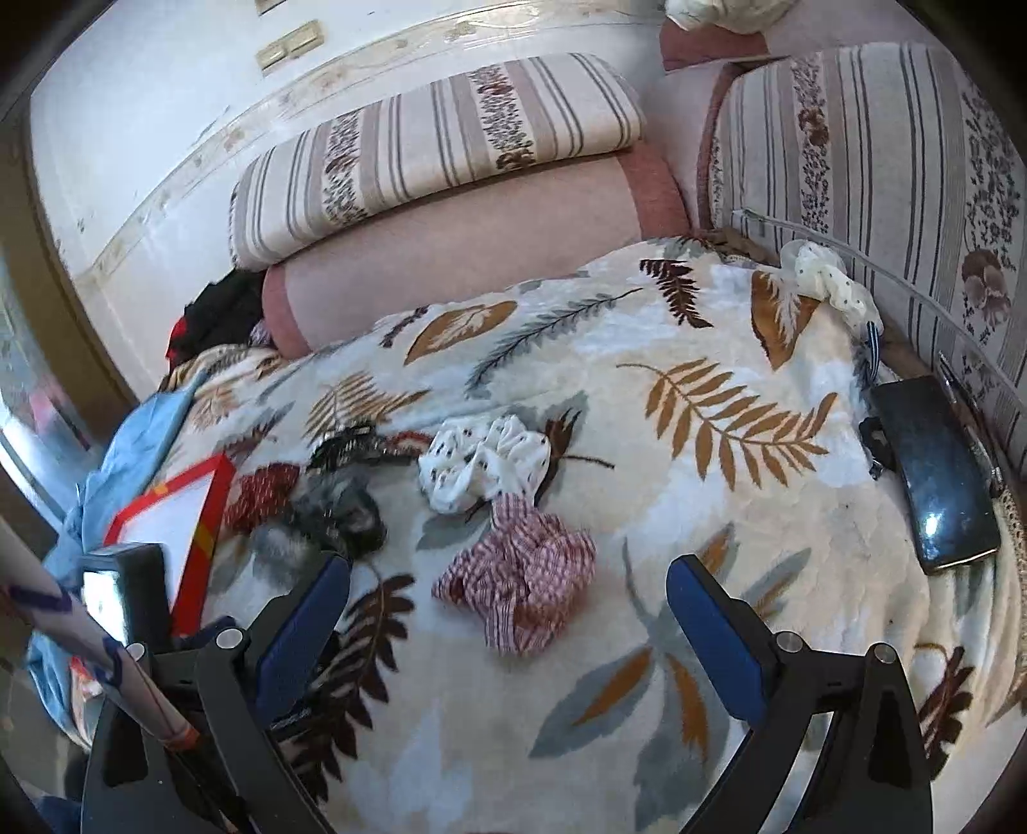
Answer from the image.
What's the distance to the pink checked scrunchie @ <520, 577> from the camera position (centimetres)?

18 cm

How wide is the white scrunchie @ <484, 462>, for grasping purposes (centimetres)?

9 cm

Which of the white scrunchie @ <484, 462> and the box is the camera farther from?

the box

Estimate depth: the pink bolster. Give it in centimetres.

58 cm

